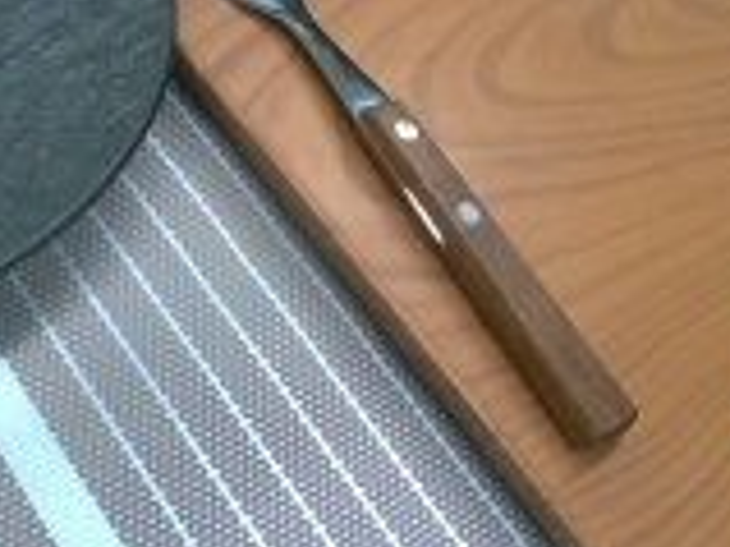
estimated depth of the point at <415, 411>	228 millimetres
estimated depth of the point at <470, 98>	284 millimetres
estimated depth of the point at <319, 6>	284 millimetres
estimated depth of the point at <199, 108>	252 millimetres
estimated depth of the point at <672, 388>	254 millimetres
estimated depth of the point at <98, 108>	217 millimetres
